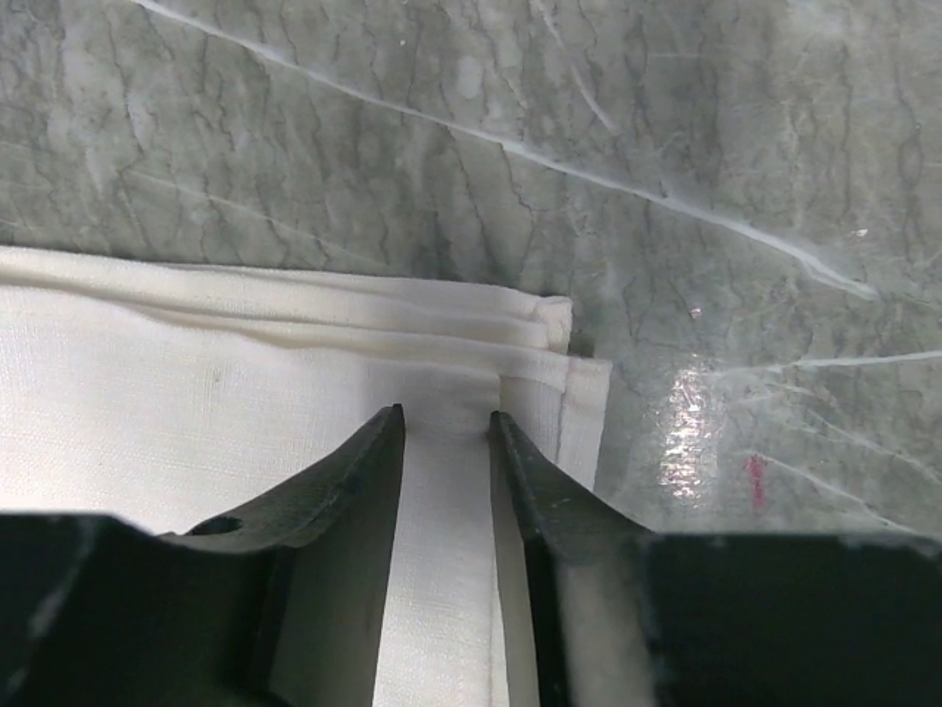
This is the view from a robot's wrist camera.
Estimate how far from the lens the cloth at <171, 391> is. Roughly is fine. Answer in a sentence.

It's about 16 centimetres away.

From the jaws, how far left or right is the cloth at <171, 391>? Roughly is fine. Tell me briefly.

From here, 8 centimetres to the left.

